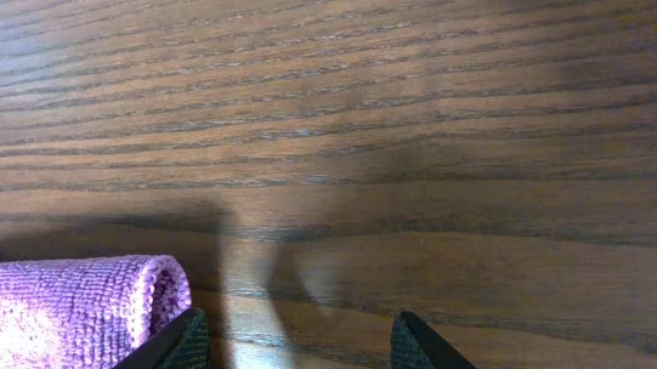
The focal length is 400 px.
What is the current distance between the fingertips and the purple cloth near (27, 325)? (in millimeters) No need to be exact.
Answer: Roughly 73 mm.
